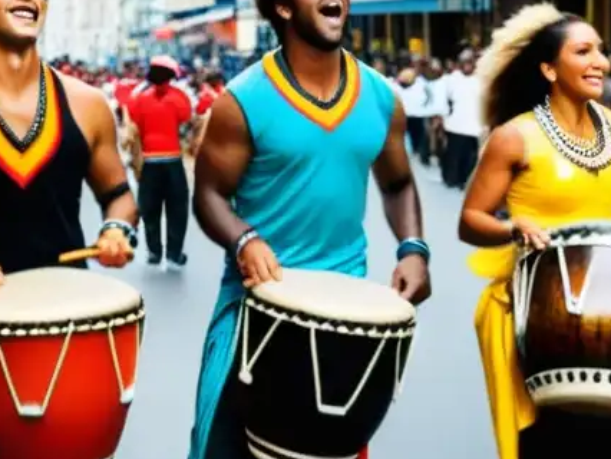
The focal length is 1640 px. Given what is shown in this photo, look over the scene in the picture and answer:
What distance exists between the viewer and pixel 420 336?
31.0 feet

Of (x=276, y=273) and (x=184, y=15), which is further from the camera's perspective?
(x=184, y=15)

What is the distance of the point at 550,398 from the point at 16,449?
4.79 ft

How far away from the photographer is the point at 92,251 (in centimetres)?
406

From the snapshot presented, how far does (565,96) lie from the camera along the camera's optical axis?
500 cm

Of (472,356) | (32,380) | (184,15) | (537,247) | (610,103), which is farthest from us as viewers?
(184,15)

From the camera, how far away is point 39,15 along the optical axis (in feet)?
14.0

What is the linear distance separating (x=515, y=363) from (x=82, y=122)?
1506mm

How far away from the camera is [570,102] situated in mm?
5000

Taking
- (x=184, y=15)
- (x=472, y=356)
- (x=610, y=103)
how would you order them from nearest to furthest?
(x=472, y=356) → (x=610, y=103) → (x=184, y=15)

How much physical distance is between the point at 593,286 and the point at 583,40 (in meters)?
0.96

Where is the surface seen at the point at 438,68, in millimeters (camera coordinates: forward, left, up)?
(24232, -1953, 2380)

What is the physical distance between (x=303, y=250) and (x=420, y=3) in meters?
25.2

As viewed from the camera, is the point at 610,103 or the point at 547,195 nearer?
the point at 547,195

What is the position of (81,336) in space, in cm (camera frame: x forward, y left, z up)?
(379, 52, -25)

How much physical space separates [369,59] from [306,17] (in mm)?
30860

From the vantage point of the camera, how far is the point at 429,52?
103ft

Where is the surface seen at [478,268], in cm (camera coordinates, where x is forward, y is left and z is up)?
(517, -54, -12)

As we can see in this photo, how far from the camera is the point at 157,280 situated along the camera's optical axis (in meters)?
12.0

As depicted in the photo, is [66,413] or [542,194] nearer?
[66,413]

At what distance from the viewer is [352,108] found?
14.6ft

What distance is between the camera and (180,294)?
11.2 meters

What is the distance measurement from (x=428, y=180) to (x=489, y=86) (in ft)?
52.4
